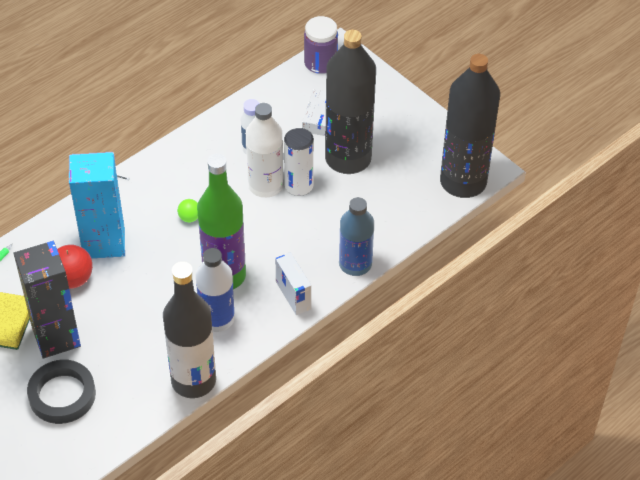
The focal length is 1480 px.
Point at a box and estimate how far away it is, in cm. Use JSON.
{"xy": [47, 298], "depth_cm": 237.4}
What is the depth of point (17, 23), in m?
3.885
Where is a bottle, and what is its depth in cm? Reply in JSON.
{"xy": [470, 130], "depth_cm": 257.6}
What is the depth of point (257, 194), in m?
2.713
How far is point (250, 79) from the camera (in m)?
3.766
